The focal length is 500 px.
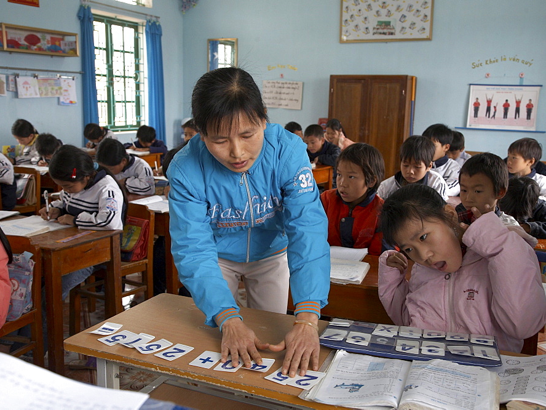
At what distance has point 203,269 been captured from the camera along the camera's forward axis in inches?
46.6

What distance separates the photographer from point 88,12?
6722 millimetres

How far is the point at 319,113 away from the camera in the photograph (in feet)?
25.5

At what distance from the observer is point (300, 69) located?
7841mm

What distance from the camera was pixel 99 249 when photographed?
240cm

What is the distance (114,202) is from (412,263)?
1.47 metres

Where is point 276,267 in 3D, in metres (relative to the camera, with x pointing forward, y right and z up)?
(1.50, 0.01, -0.19)

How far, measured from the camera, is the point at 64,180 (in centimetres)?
250

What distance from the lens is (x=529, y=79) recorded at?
252 inches

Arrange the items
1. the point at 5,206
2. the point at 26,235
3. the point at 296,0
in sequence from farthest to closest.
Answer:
the point at 296,0 → the point at 5,206 → the point at 26,235

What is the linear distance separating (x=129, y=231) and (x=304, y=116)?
5520 millimetres

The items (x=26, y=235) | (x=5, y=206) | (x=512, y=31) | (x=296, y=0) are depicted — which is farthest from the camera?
(x=296, y=0)

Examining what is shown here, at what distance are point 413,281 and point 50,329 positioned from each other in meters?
1.55

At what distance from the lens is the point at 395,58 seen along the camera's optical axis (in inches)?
282

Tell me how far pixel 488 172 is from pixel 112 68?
254 inches

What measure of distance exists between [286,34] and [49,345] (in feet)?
22.0

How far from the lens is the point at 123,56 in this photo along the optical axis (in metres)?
7.62

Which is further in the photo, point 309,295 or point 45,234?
point 45,234

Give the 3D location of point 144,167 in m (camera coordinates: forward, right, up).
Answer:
(3.82, -0.97, 0.29)

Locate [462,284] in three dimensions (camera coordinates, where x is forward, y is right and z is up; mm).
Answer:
(1354, 512, -214)

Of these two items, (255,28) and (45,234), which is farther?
(255,28)

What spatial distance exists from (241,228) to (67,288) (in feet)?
4.72
